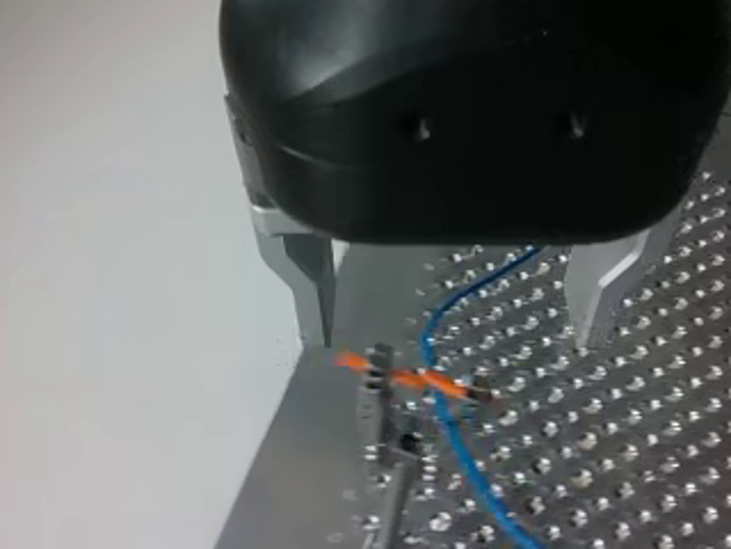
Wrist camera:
The direct distance between point column 129, row 387 and the thin metal post at column 384, row 422 works out to 19.7 cm.
Looking at the thin metal post at column 384, row 422 and point column 172, row 33, what sits nearer the lens is the thin metal post at column 384, row 422.
In the depth comparison of point column 129, row 387 and point column 711, row 202, the closer one is point column 129, row 387.
